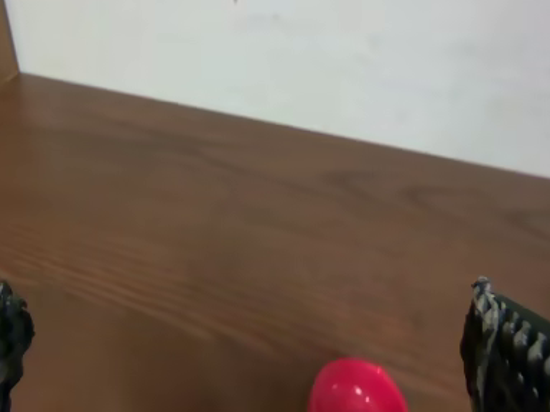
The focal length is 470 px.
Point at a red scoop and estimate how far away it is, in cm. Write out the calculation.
Pixel: (353, 385)
Edge pixels: (313, 385), (395, 385)
Size in the image = 395 - 313 = 82 px
Physical size ≈ 5.6 cm
Distance from the camera = focal length · physical size / size in the image = 470 · 5.6 / 82 = 32.1 cm
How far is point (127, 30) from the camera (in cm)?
65.5
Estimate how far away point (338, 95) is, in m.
0.62
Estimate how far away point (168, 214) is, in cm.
49.0
